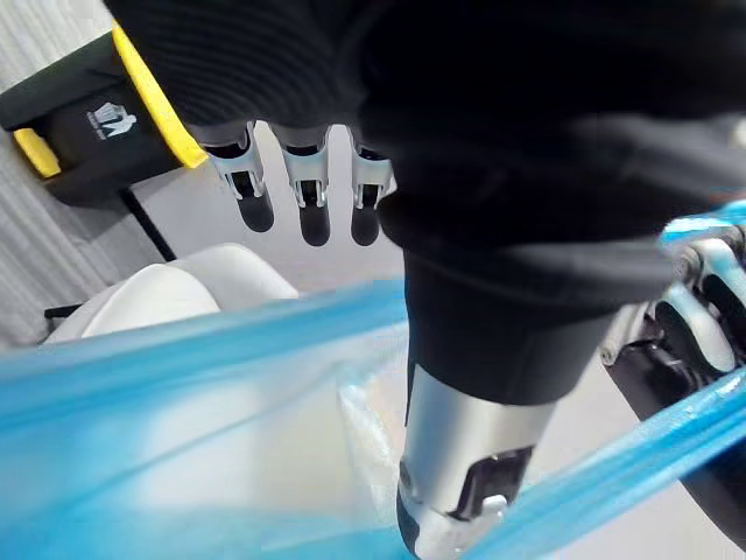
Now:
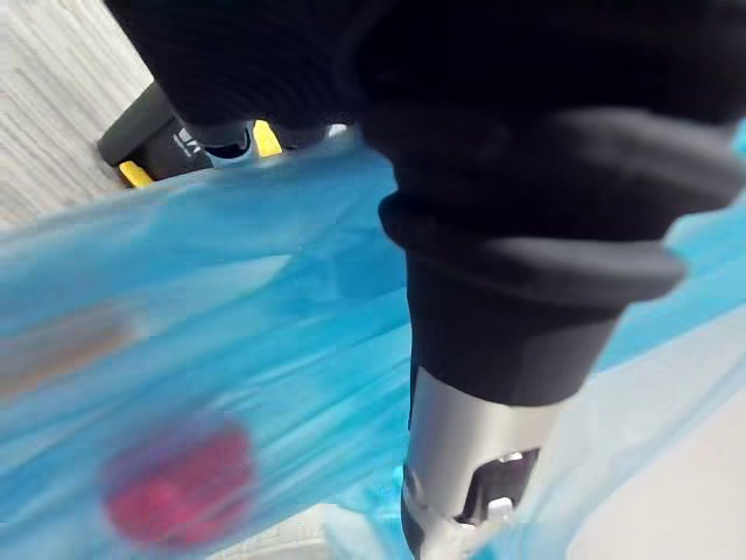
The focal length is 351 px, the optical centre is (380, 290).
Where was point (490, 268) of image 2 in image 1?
on the gripper
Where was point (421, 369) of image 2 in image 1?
on the gripper
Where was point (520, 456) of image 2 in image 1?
on the gripper
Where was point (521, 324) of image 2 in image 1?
on the gripper
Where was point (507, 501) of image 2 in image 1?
on the gripper
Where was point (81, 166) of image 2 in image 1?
out of view
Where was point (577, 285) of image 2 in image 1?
on the gripper
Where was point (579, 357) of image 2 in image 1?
on the gripper
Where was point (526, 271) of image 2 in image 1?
on the gripper
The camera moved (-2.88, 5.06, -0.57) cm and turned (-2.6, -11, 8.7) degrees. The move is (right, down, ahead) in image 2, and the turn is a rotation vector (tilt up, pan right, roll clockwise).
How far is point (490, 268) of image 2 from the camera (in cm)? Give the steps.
Match in image 1: it moves with the camera, so can't triangulate
Depth by eye ≈ 6.4 cm
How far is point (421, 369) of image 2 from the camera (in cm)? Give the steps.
Match in image 1: it moves with the camera, so can't triangulate
Depth by eye ≈ 8.1 cm
